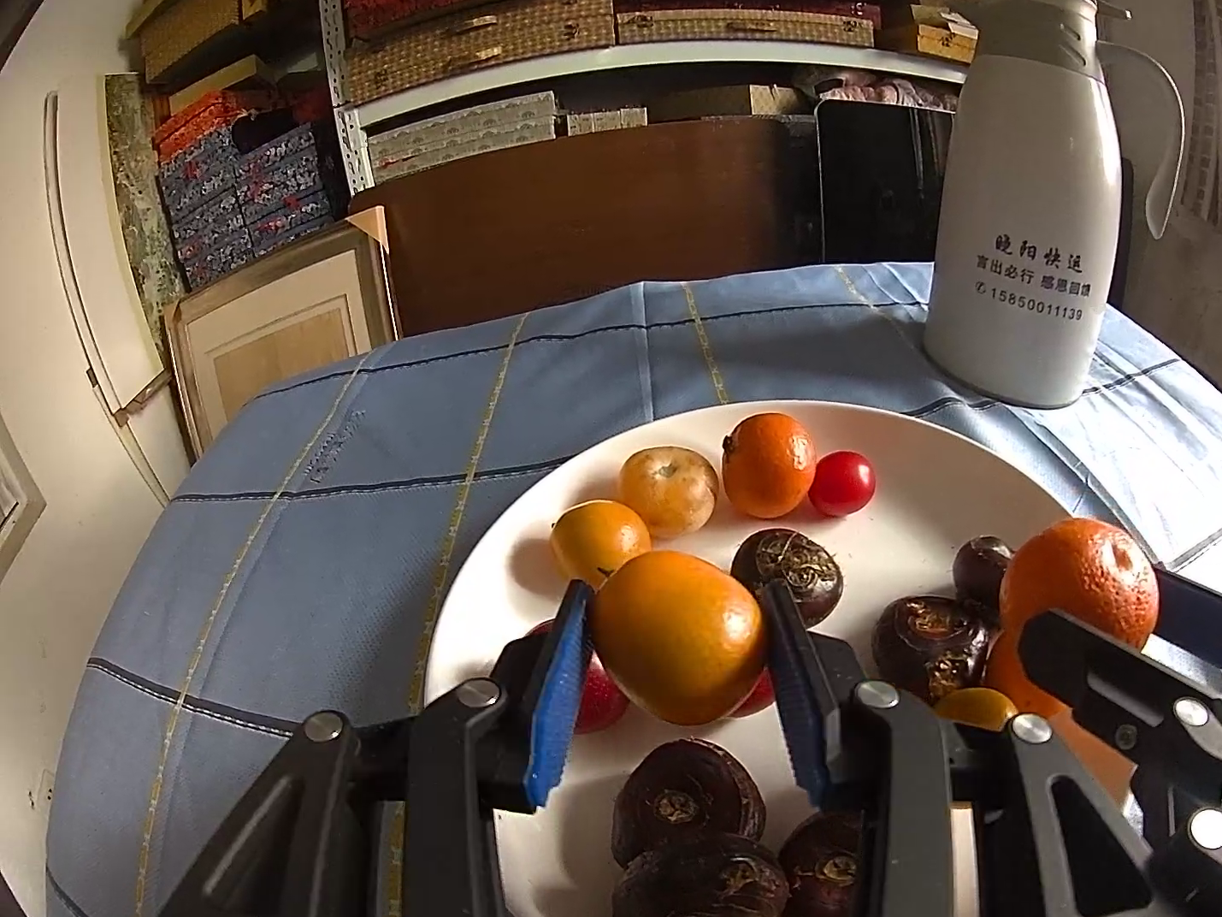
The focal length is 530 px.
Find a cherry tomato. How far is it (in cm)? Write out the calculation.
Location: (842, 487)
Edge pixels: (834, 516), (853, 451)
Size in the image = sqrt((853 - 834)**2 + (516 - 451)**2) = 68 px
Physical size ~ 3.0 cm
Depth = focal length * physical size / size in the image = 530 * 3.0 / 68 = 23.4 cm
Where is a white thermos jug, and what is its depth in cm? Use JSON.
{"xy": [1032, 170], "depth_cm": 22.6}
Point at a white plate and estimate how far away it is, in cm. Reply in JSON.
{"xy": [947, 491], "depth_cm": 22.3}
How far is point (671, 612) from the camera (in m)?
0.10
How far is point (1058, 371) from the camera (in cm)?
28.4
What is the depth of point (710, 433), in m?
0.25
